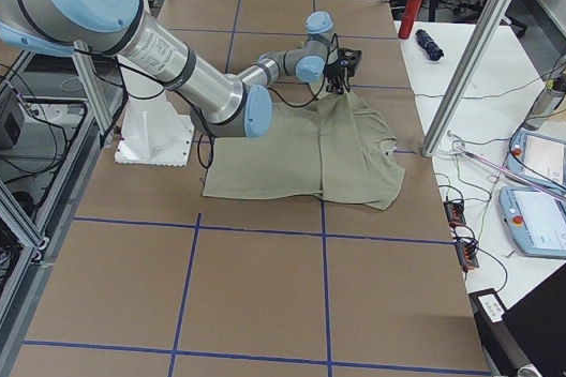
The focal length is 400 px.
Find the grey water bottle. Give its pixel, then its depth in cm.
(555, 89), 154.7 cm
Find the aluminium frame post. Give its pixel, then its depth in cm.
(492, 14), 103.0 cm
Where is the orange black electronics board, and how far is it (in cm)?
(455, 212), 137.4 cm
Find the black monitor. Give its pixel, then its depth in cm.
(554, 326), 86.5 cm
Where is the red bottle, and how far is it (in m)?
(412, 6), 1.978 m
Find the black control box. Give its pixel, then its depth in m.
(3, 127), 2.409 m
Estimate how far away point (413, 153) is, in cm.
144.4
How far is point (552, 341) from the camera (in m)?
0.88
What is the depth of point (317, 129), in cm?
151.0
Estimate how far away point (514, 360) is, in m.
1.05
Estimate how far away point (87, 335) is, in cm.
104.5
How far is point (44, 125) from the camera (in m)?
2.58
